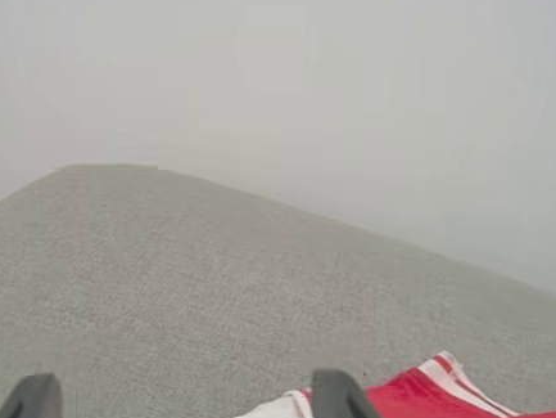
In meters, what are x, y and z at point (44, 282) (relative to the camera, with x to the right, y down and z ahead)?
(-0.138, 0.042, 0.357)

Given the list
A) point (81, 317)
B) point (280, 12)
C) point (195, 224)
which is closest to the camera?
point (81, 317)

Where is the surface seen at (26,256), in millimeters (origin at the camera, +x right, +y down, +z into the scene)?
(-158, 29, 380)

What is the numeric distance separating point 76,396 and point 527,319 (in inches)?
12.04

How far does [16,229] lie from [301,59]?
33.2 centimetres

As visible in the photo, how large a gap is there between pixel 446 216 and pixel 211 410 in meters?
0.433

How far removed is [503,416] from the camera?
1.065ft

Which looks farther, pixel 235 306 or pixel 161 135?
pixel 161 135

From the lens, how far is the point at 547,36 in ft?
1.930

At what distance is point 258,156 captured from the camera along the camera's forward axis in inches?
26.69

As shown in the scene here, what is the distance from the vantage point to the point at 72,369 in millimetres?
296

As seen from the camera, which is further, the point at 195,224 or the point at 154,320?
the point at 195,224

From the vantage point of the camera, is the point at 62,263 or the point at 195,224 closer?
the point at 62,263

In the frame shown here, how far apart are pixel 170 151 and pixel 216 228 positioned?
0.828 feet

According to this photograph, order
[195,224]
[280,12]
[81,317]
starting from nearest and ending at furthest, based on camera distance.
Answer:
1. [81,317]
2. [195,224]
3. [280,12]

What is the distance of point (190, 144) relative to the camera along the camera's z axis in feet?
2.256

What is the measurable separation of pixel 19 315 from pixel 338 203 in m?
0.413

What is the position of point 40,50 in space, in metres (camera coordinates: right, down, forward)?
(-0.258, -0.171, 0.679)

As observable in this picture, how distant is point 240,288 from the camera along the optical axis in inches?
15.56

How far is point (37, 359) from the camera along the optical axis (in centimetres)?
29.7

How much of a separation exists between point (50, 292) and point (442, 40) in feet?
1.378

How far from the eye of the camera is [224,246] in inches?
17.47

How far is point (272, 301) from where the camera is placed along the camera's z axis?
0.389 metres
